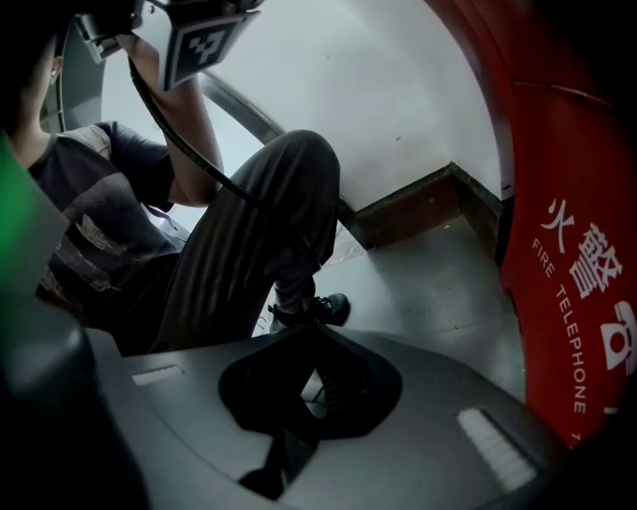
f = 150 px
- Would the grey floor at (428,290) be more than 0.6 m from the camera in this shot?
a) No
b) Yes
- a) No
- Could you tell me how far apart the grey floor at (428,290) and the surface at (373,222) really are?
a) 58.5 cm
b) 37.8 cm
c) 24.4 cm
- c) 24.4 cm
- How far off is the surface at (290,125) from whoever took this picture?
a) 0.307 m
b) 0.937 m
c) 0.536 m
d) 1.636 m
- a) 0.307 m
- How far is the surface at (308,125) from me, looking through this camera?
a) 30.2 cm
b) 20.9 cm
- a) 30.2 cm
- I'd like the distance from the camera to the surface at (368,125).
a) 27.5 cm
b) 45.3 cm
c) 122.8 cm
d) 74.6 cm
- a) 27.5 cm
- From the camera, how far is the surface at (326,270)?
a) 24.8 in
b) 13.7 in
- a) 24.8 in
